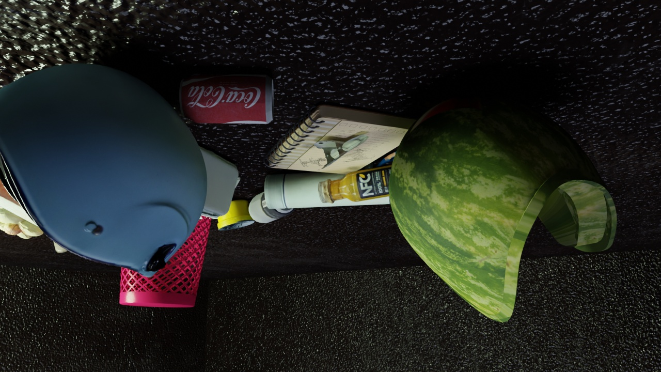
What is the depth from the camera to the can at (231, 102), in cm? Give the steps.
Opposite edges: (179, 97), (272, 98)
Real size across the line of sight ≈ 10.3 cm
Apparent size = √((272 − 179)² + (98 − 97)²) = 93 px
Focal length ≈ 470 px
Depth = focal length × real size / apparent size = 470 × 10.3 / 93 = 52.1 cm
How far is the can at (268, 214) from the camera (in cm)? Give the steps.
Opposite edges: (252, 198), (284, 216)
Real size across the line of sight ≈ 7.7 cm
Apparent size = √((284 − 252)² + (216 − 198)²) = 37 px
Depth = focal length × real size / apparent size = 470 × 7.7 / 37 = 97.8 cm
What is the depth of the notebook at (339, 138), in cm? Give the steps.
Opposite edges: (266, 162), (413, 120)
Real size across the line of sight ≈ 23.1 cm
Apparent size = √((413 − 266)² + (162 − 120)²) = 153 px
Depth = focal length × real size / apparent size = 470 × 23.1 / 153 = 71.0 cm
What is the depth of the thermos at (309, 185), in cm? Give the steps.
Opposite edges: (265, 202), (388, 196)
Real size across the line of sight ≈ 22.8 cm
Apparent size = √((388 − 265)² + (202 − 196)²) = 123 px
Depth = focal length × real size / apparent size = 470 × 22.8 / 123 = 87.1 cm
